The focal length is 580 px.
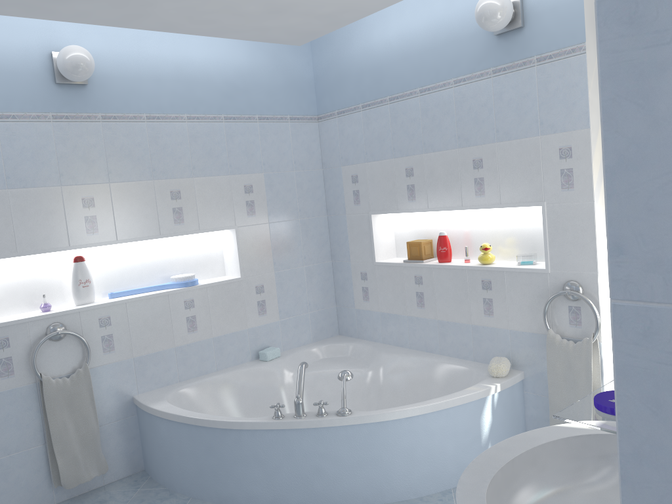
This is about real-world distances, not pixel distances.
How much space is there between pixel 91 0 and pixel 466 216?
226 cm

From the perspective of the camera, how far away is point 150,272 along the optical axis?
11.8 feet

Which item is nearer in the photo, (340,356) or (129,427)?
(129,427)

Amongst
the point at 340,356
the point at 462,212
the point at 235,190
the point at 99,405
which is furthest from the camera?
the point at 340,356

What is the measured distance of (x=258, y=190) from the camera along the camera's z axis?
3.85 meters

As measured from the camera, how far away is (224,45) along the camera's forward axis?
145 inches

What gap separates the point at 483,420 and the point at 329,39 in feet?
8.58

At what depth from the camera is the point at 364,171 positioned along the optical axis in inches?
151

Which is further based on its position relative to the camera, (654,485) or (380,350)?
(380,350)

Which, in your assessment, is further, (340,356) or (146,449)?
(340,356)

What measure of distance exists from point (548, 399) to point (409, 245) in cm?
122

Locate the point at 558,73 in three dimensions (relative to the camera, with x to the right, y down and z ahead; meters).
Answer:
(1.04, -0.83, 2.73)

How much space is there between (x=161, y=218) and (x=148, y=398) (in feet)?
3.40

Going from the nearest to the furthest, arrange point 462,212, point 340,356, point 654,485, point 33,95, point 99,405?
point 654,485 < point 33,95 < point 99,405 < point 462,212 < point 340,356

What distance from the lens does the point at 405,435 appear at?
2.76 meters

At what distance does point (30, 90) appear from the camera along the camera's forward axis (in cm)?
298

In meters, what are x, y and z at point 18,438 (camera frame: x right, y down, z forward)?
(-1.62, 0.95, 2.97)

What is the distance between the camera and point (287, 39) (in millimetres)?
3382

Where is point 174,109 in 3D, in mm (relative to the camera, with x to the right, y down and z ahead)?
(-964, -851, 3468)

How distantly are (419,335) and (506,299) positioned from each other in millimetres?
717

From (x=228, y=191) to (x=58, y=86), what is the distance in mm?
1114

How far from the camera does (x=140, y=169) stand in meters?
3.35

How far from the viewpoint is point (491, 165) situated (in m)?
3.08
